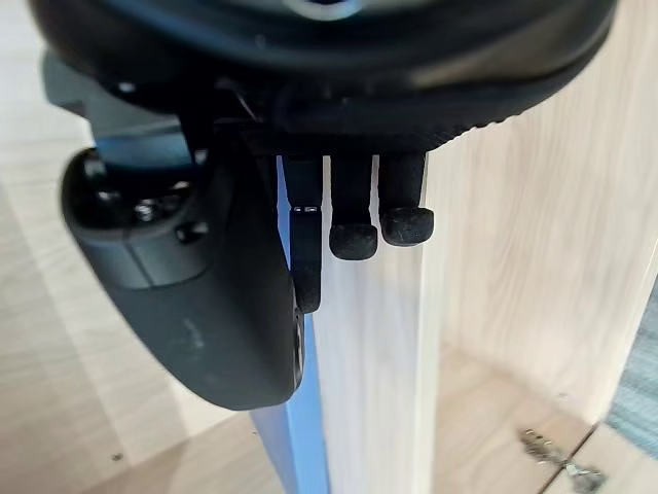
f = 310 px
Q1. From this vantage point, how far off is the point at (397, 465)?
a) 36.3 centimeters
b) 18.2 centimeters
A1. b

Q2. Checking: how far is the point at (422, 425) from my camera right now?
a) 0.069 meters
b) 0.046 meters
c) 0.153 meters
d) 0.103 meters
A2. c

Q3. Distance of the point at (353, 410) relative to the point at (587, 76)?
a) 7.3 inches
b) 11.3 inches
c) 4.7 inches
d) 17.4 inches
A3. d

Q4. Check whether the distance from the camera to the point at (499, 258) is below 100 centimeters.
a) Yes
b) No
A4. a

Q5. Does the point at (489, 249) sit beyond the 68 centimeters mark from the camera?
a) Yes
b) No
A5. b

